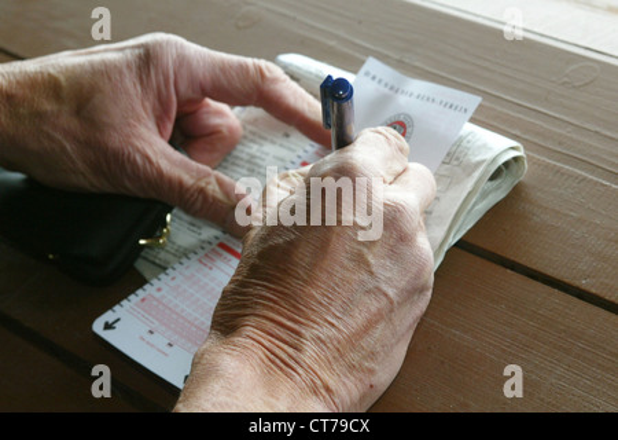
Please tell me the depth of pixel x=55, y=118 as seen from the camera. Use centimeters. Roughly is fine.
~52 cm.
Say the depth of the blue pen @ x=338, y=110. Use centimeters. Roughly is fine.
~43 cm.
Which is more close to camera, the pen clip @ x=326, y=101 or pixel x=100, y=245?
The pen clip @ x=326, y=101.
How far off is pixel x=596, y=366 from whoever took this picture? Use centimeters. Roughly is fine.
~45 cm.
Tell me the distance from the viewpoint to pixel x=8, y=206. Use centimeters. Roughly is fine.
~52 cm.
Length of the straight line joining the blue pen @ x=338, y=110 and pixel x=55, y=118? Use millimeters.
~183 mm.
